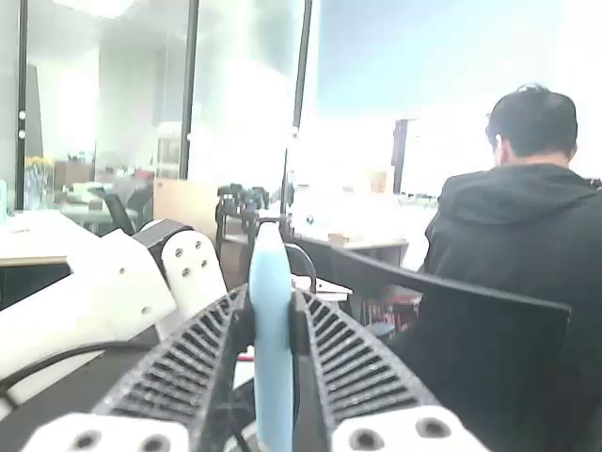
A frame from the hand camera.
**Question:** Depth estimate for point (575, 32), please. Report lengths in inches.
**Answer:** ~83.2 inches

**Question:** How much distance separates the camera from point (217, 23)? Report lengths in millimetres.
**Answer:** ~2638 millimetres

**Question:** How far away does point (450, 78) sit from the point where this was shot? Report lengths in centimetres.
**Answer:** ~250.0 centimetres

